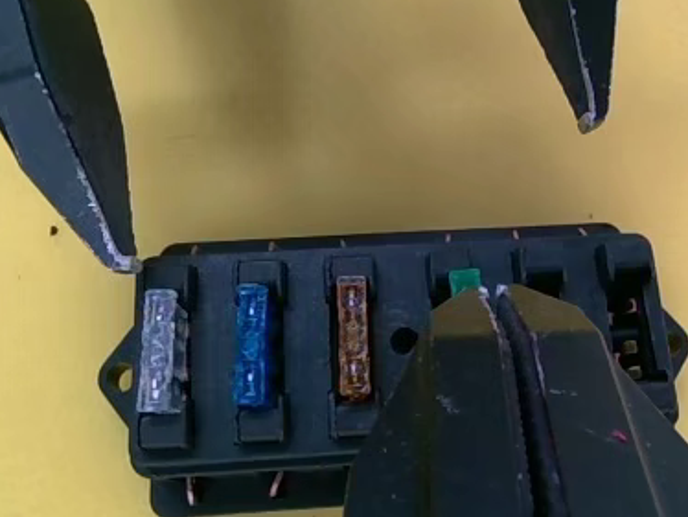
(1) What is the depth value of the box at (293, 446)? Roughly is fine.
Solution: The box at (293, 446) sits about 5 in away.
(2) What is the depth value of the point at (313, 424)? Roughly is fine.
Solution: The point at (313, 424) sits about 5 in away.
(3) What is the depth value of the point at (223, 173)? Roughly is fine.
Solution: The point at (223, 173) sits about 6 in away.
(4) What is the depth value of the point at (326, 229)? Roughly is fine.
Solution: The point at (326, 229) sits about 6 in away.
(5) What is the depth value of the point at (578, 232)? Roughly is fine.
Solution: The point at (578, 232) sits about 5 in away.
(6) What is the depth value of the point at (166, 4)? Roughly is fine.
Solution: The point at (166, 4) sits about 7 in away.
